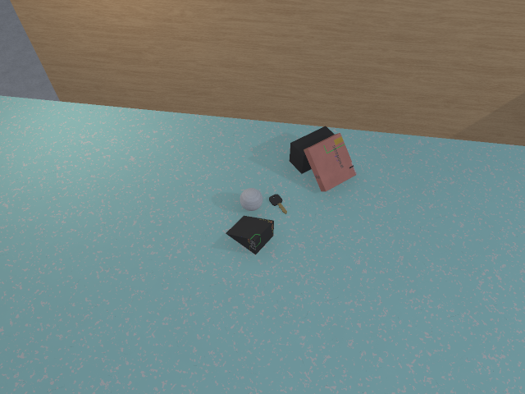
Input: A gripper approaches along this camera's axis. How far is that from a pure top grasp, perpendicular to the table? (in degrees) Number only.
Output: 38
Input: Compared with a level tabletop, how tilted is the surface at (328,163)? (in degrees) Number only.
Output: 43
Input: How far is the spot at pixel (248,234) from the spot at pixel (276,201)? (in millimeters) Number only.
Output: 109
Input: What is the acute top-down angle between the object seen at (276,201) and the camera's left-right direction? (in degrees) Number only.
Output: 60
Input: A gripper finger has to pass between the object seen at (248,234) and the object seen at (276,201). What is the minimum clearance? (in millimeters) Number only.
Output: 51
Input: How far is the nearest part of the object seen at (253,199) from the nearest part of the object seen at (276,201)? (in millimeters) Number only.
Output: 19
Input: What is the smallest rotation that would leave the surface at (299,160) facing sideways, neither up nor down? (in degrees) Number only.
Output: 1
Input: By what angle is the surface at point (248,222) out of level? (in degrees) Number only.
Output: 35
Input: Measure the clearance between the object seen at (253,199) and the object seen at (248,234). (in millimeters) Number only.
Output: 11
